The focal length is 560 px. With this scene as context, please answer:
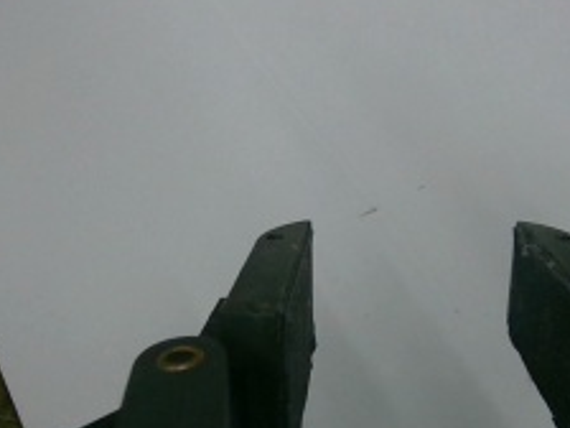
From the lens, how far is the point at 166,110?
0.206 meters

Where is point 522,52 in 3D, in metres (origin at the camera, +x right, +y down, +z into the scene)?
(0.086, -0.059, 0.192)

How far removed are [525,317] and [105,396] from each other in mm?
127

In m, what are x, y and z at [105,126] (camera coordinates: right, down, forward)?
(-0.062, -0.031, 0.208)

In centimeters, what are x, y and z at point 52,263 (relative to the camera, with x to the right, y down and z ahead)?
(-7.4, 1.6, 19.0)

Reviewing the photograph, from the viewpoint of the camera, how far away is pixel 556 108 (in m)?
0.180

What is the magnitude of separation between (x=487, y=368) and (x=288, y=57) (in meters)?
0.129

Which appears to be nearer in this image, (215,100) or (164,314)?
(164,314)

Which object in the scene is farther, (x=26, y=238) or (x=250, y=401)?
(x=26, y=238)

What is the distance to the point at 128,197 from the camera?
195 millimetres

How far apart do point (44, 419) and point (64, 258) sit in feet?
0.162

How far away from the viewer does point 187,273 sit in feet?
0.590

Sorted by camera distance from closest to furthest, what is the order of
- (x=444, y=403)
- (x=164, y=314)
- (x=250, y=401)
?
(x=250, y=401) < (x=444, y=403) < (x=164, y=314)

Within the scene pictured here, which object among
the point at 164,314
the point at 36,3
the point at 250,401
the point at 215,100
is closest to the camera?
the point at 250,401

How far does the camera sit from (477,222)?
169 mm

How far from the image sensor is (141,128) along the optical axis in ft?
0.673

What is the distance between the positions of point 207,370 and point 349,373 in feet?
0.322

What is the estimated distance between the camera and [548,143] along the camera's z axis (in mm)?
176

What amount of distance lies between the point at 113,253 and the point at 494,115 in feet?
0.443

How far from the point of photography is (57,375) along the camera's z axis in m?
0.174

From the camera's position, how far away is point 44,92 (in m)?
0.219

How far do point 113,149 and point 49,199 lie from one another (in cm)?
2.7
